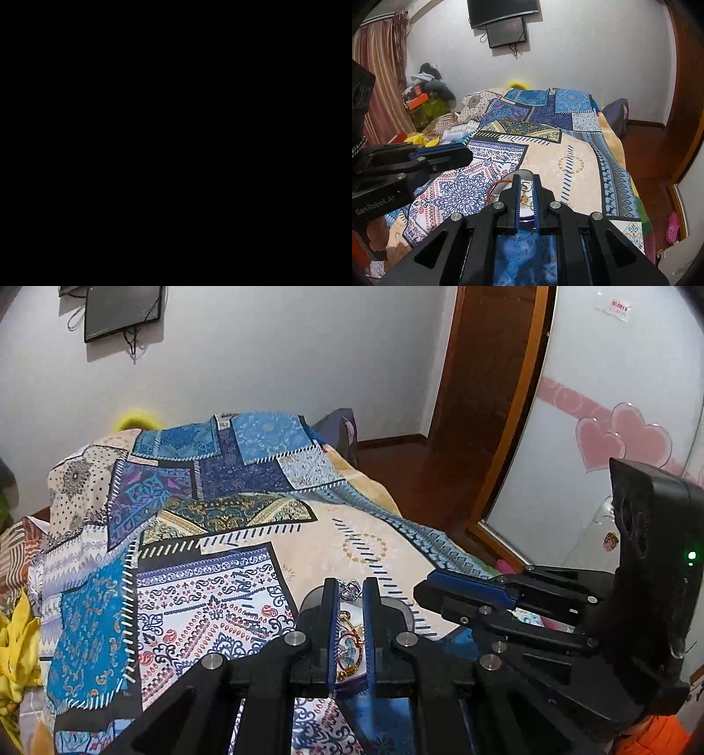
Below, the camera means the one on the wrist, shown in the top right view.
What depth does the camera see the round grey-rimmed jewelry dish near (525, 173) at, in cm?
approx. 23.0 cm

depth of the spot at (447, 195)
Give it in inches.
approx. 9.3 in

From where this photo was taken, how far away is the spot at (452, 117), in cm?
approx. 104.3 cm

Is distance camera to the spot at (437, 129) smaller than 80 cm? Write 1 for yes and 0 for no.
0

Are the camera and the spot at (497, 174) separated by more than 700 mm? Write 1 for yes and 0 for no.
0

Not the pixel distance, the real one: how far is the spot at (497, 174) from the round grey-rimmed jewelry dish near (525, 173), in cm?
approx. 7.8 cm

